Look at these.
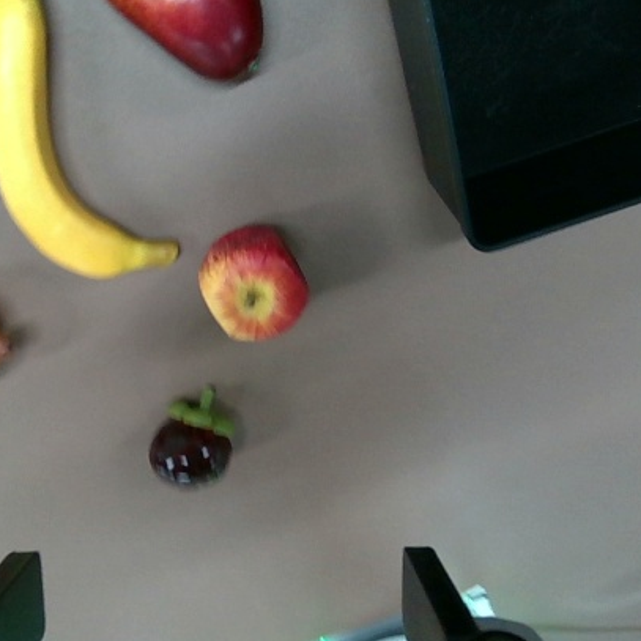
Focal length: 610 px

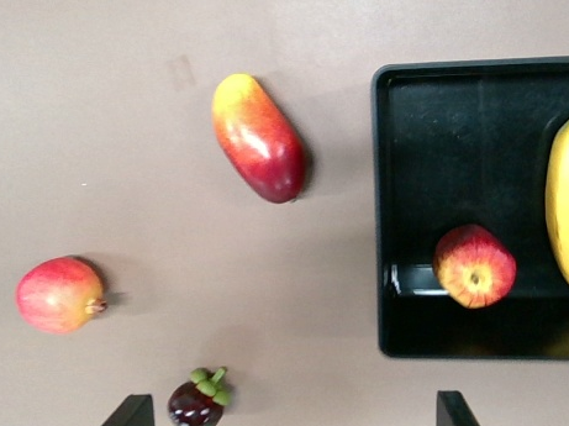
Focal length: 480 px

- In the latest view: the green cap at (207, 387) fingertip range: 16 inches.
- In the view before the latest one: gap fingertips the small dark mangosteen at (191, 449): 11 inches.
